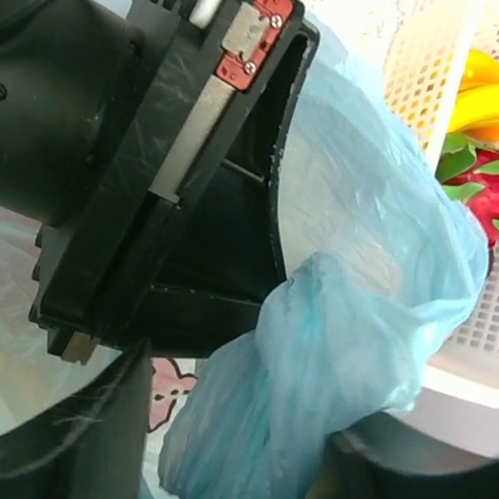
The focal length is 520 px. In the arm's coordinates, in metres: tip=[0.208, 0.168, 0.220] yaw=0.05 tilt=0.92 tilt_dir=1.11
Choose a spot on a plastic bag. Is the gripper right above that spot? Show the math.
Plastic bag: at (341, 327)
Going straight down, the gripper lands at: (194, 348)
Gap right in the image ≈ 0.007 m
Gap up in the image ≈ 0.015 m
Image right, in the arm's axes = (cos(yaw), sin(yaw)) = (cos(0.05), sin(0.05)) = (0.999, 0.050)
Image up, in the arm's axes = (-sin(yaw), cos(yaw)) = (-0.050, 0.999)
Move = gap right * image right + gap up * image up = 0.007 * (0.999, 0.050) + 0.015 * (-0.050, 0.999) = (0.006, 0.015) m
New position = tip + move = (0.208, 0.168) + (0.006, 0.015) = (0.214, 0.183) m
Distance to move = sqrt(0.006^2 + 0.015^2) = 0.016 m
Lined up (within 0.02 m)? 0.016 < 0.02, so yes
